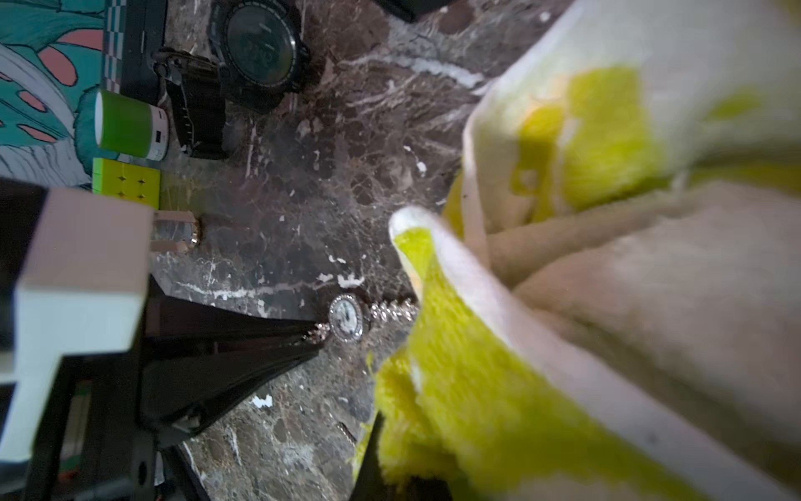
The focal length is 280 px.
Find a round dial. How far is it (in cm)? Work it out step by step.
Pixel: (260, 39)
Endpoints: (237, 68), (283, 21)
Span in the image = √((283 - 237)² + (68 - 21)²) = 66 px
True span ≈ 3.6 cm
Distance from the camera = focal length × true span / span in the image = 280 × 3.6 / 66 = 15.3 cm
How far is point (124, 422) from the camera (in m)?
0.102
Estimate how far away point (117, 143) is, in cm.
31.8
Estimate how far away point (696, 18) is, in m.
0.064
